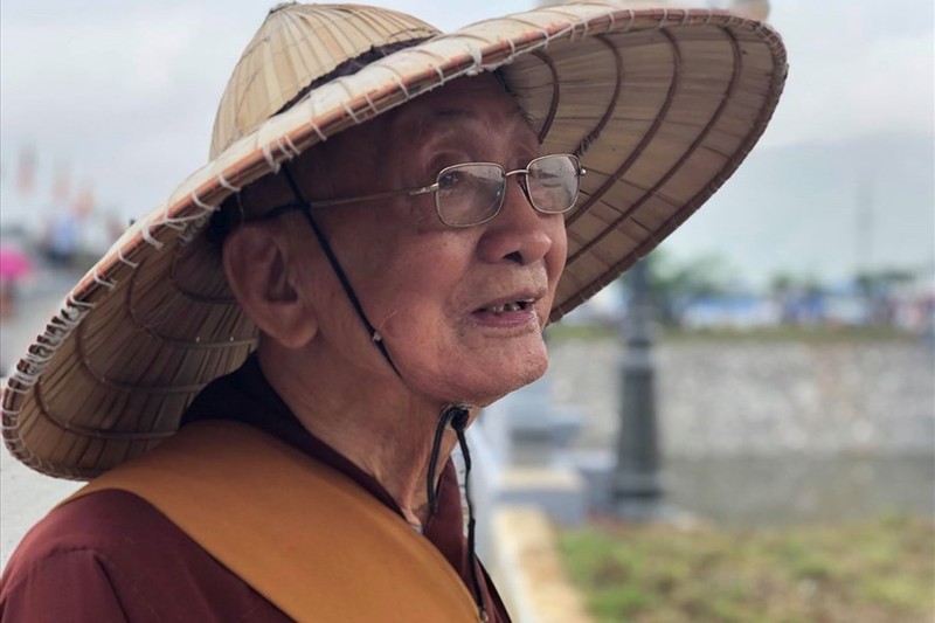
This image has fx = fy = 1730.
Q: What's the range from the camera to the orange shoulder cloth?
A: Somewhere near 89.0 cm.
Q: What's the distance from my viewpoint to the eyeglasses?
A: 89.3 cm or so.
